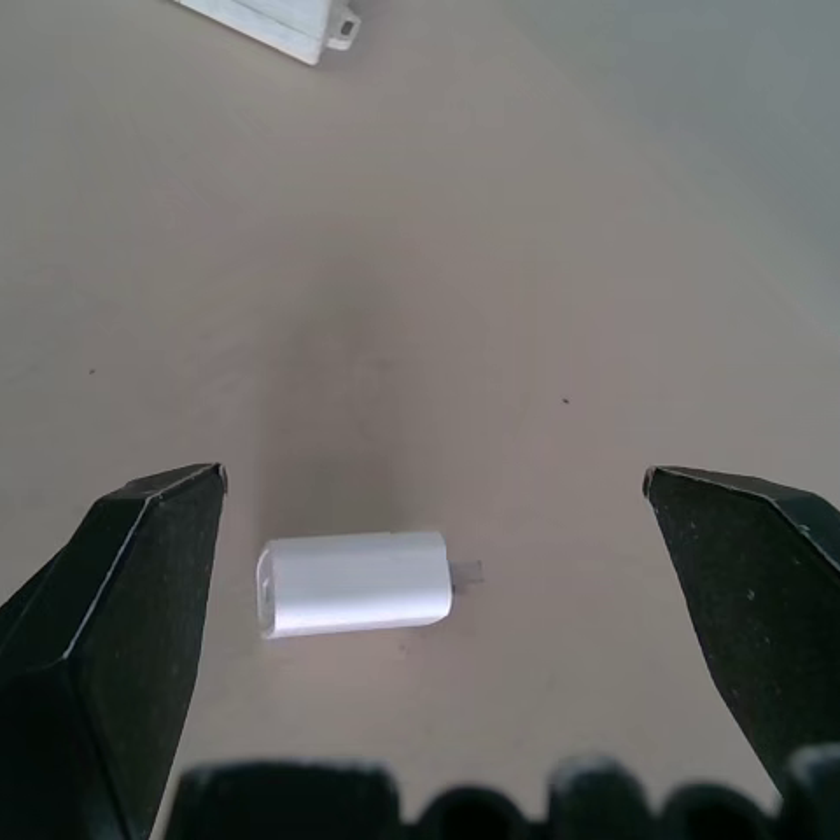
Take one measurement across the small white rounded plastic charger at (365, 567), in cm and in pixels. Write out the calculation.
True size: about 2.6 cm
Opposite edges: (363, 533), (371, 629)
Size in pixels = sqrt((371 - 363)^2 + (629 - 533)^2) = 96 px
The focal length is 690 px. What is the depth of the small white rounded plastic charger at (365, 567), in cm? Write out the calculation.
Depth = focal length * true size / size in pixels = 690 * 2.6 / 96 = 18.7 cm
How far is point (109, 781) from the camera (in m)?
0.063
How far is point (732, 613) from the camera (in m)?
0.081
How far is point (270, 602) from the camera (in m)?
0.181
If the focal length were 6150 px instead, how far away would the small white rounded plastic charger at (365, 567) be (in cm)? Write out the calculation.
Depth = focal length * true size / size in pixels = 6150 * 2.6 / 96 = 166.6 cm
